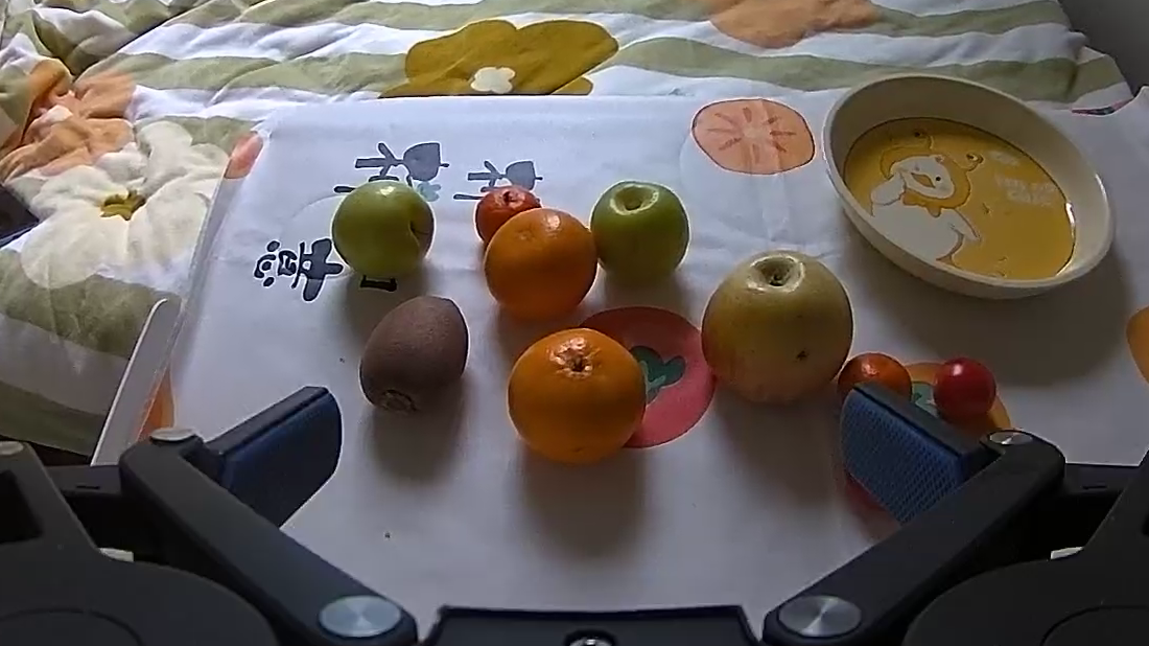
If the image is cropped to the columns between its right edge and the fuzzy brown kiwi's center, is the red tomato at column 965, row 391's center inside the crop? yes
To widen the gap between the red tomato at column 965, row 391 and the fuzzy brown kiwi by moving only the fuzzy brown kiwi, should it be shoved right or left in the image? left
